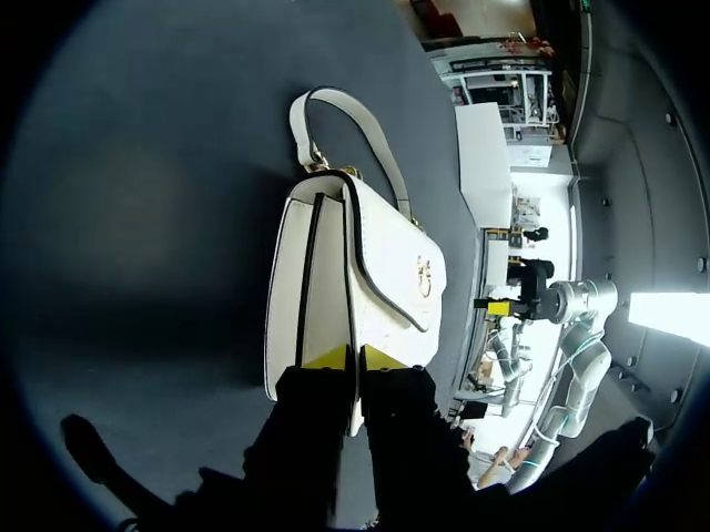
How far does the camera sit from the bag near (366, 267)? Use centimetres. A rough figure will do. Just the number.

11

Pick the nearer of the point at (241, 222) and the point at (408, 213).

point at (241, 222)

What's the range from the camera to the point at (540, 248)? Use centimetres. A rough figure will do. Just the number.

421

